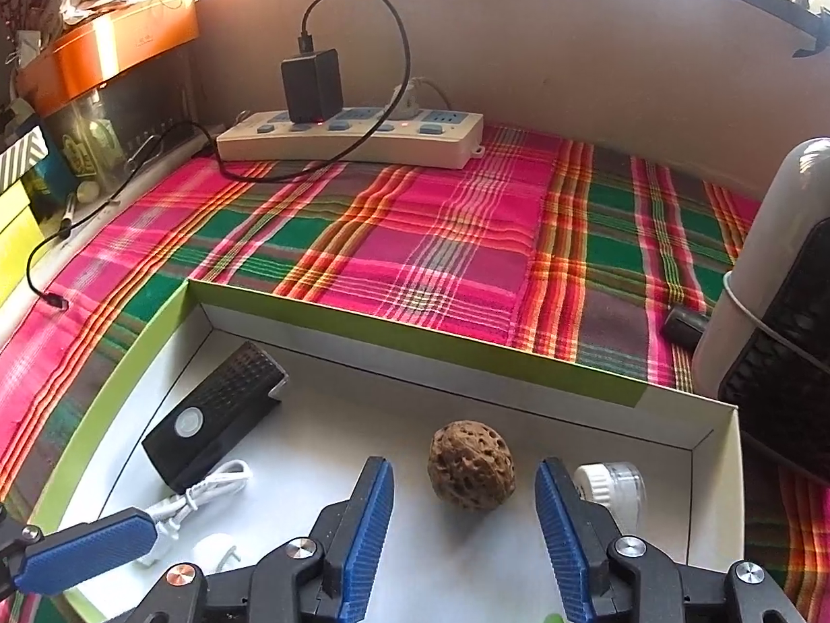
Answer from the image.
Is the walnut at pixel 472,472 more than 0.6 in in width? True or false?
True.

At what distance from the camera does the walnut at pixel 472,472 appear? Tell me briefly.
The depth of the walnut at pixel 472,472 is 122 mm.

